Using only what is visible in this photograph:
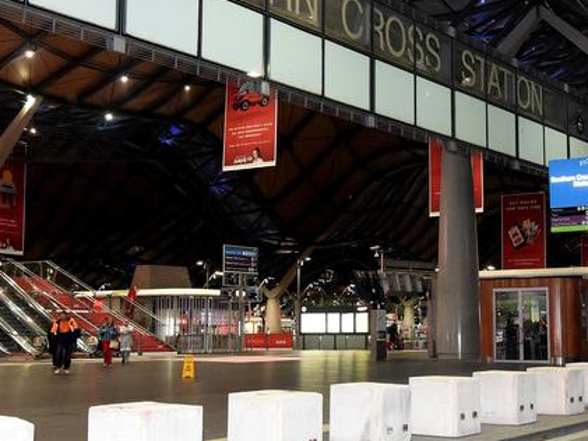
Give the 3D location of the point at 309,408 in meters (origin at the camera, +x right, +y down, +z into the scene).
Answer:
(0.17, 2.10, 10.26)

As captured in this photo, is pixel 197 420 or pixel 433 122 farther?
pixel 433 122

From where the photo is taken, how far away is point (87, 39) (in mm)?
13561

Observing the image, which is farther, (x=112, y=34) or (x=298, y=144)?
(x=298, y=144)

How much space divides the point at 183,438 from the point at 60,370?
19.2 m

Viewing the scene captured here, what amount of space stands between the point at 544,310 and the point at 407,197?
44.6 m

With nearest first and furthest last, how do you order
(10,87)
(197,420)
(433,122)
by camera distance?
1. (197,420)
2. (433,122)
3. (10,87)

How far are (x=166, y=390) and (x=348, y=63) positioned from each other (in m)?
8.23

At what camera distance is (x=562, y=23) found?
33812mm

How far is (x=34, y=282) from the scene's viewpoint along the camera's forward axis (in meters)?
43.1

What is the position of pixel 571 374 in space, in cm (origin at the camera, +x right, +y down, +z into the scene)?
(512, 284, 1693)

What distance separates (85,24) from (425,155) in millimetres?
54396

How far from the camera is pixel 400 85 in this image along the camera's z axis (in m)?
19.7

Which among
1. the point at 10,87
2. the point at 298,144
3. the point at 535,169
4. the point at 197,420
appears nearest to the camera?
the point at 197,420

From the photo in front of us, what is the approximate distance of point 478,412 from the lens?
44.7 feet

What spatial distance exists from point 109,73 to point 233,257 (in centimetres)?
1198

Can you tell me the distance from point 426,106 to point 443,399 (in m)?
8.86

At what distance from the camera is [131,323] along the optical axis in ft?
144

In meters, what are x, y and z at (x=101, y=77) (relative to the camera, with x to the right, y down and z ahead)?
(-9.71, -7.21, 45.35)

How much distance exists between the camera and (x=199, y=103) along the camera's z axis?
53976mm

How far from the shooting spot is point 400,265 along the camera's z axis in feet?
147

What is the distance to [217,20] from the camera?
1531cm
